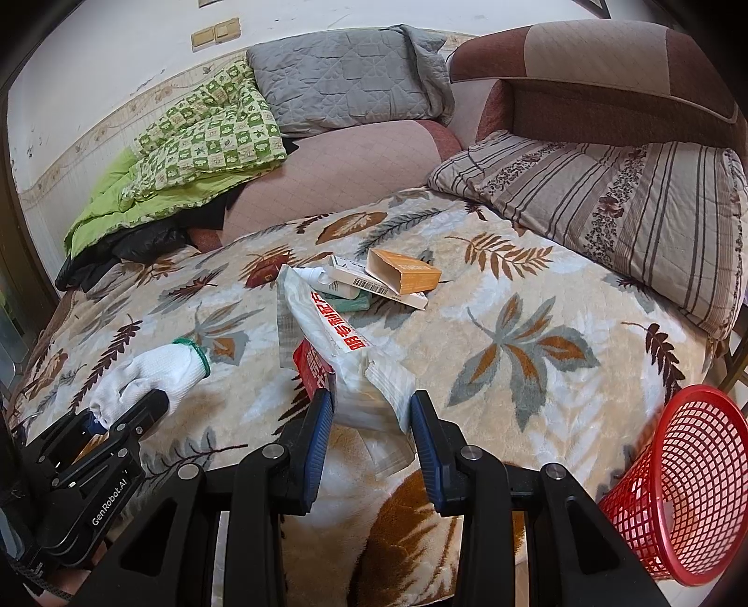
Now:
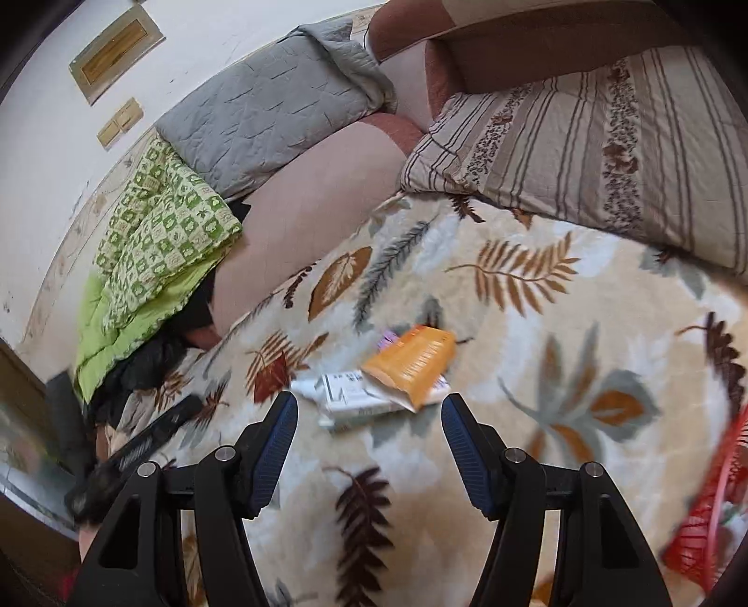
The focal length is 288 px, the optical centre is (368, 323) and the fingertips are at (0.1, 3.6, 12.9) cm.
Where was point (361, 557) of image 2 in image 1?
[305, 412]
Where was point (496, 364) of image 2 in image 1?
[468, 300]
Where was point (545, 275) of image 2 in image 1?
[523, 262]
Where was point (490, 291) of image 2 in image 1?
[476, 258]
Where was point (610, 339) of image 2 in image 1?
[564, 309]
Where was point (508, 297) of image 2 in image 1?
[489, 264]
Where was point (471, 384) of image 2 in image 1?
[444, 306]
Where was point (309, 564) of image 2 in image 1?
[250, 413]
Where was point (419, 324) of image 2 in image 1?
[413, 258]
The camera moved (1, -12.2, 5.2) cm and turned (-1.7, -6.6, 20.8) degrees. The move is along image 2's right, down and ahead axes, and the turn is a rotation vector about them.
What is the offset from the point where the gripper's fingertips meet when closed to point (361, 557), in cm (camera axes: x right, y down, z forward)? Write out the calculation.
Same point in image 1: (305, 412)
Lens distortion: too large to triangulate
Estimated depth: about 18.2 cm
Right of the camera: about -0.6 cm
Down from the camera: about 19.7 cm
From the fingertips = (right, down, depth) - fingertips = (-0.6, 19.7, 18.2) - (0.1, 3.6, 12.9) = (-0.7, 16.1, 5.3) cm
Between the fingers? no
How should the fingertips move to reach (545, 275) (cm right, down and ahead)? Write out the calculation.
Same point in image 1: (523, 262)
Lens distortion: too large to triangulate
Estimated depth: about 27.9 cm
Right of the camera: about 20.1 cm
Down from the camera: about -5.5 cm
From the fingertips = (right, down, depth) - fingertips = (20.1, -5.5, 27.9) - (0.1, 3.6, 12.9) = (20.0, -9.1, 15.0) cm
Between the fingers? no
